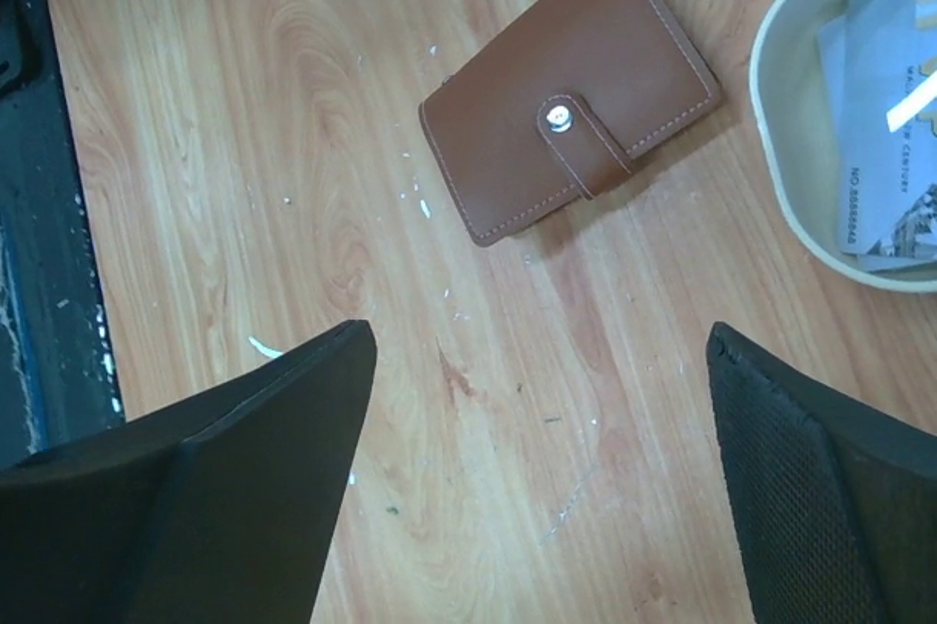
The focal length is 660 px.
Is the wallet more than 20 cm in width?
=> No
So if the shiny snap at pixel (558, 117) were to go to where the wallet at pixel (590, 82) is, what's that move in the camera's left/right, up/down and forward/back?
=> 1.2 cm to the right, 1.3 cm up, 0.1 cm forward
